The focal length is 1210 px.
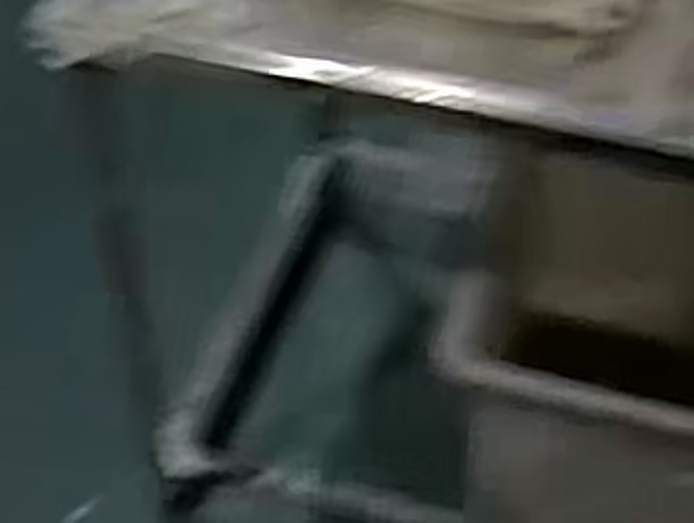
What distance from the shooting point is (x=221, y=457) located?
5.250ft

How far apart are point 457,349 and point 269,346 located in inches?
21.29

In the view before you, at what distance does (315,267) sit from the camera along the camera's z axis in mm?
1893

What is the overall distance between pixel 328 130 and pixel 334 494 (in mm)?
604

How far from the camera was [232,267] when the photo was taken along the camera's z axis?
177.3cm

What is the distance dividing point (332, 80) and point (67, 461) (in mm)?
802

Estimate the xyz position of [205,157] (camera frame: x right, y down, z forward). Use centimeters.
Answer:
(-20.0, -14.7, 170.1)

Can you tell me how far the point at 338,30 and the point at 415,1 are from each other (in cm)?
7.6

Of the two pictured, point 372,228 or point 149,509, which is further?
point 372,228

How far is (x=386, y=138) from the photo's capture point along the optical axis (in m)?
1.930

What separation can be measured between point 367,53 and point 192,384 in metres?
0.719

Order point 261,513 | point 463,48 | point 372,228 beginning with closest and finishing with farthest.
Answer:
point 463,48, point 261,513, point 372,228

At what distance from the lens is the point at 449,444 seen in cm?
164.1

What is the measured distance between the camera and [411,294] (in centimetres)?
187.6

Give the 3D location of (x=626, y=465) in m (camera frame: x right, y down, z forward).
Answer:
(0.367, 0.268, 1.618)

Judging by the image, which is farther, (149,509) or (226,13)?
(149,509)

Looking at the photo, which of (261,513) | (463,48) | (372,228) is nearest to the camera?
(463,48)

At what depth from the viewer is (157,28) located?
102.1cm

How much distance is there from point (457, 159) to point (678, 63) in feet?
2.704

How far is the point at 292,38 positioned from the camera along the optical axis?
1.073 meters

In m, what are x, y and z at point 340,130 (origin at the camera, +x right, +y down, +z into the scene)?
(-0.010, -0.212, 1.950)

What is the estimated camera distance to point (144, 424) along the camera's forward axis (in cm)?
161.9

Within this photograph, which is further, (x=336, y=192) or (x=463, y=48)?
(x=336, y=192)
